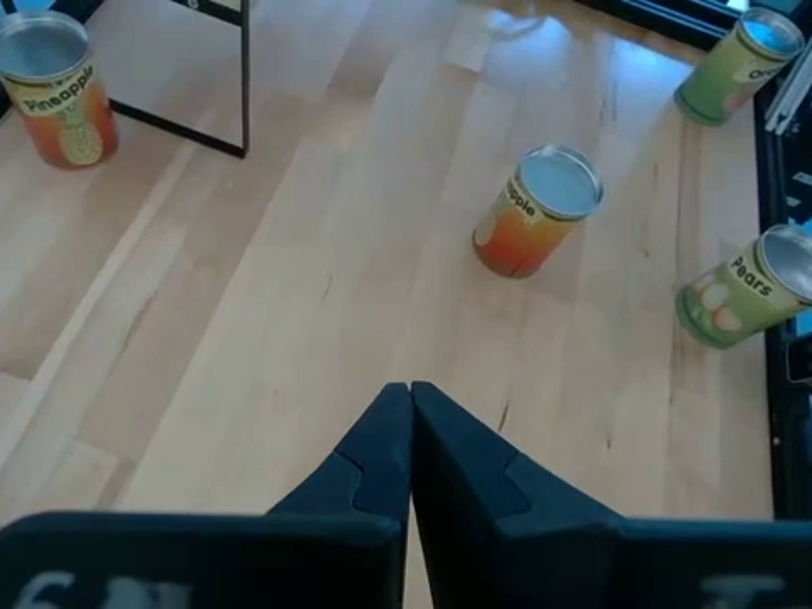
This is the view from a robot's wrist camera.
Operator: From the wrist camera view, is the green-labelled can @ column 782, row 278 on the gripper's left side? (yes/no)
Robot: no
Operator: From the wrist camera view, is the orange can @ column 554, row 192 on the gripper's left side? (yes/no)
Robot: no
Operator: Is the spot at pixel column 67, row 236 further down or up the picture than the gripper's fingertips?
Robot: up
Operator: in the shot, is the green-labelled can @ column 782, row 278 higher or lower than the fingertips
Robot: higher
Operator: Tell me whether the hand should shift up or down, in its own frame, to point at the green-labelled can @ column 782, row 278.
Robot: down
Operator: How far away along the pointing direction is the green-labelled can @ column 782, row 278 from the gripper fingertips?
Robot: 29.7 cm
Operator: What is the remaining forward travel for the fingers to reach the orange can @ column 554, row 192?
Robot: 31.8 cm
